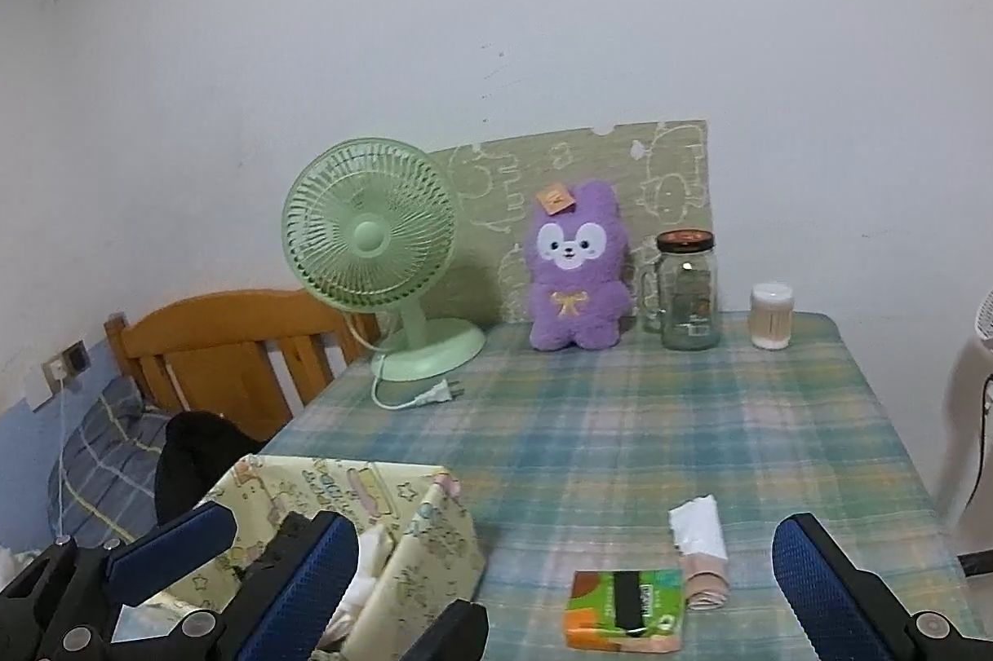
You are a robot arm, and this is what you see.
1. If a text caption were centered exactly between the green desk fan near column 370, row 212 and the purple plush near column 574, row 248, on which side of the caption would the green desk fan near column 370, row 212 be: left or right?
left
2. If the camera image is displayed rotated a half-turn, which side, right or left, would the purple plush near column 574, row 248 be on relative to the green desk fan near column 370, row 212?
left
